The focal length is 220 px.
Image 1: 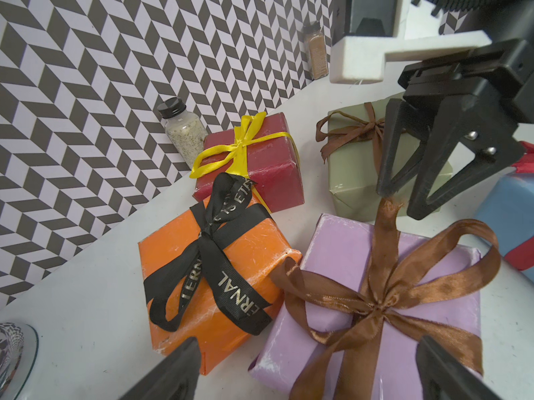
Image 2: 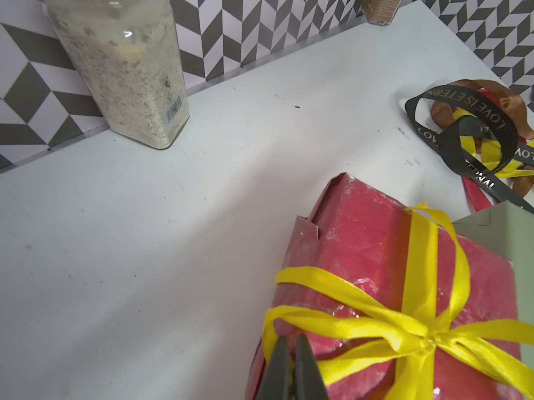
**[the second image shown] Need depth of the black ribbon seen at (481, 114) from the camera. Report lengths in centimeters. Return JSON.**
{"answer_cm": 26.0}

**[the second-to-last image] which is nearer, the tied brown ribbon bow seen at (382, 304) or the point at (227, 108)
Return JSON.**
{"answer": "tied brown ribbon bow seen at (382, 304)"}

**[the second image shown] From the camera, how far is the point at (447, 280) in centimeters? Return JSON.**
{"answer_cm": 10.8}

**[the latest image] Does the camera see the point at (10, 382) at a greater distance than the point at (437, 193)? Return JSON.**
{"answer": false}

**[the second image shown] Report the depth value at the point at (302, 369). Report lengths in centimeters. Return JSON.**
{"answer_cm": 7.0}

